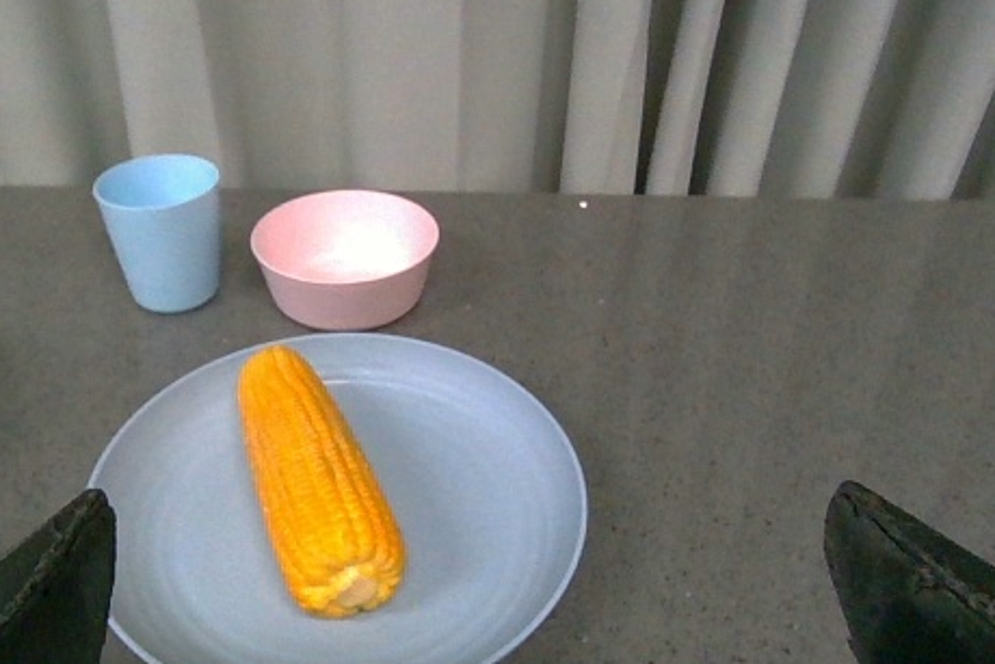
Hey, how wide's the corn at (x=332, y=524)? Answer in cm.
My estimate is 5 centimetres.
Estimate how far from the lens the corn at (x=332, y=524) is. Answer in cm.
Approximately 35 centimetres.
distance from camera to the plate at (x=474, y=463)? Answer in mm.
The camera is 433 millimetres from the plate at (x=474, y=463).
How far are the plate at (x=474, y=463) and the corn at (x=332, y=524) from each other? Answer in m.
About 0.11 metres apart.
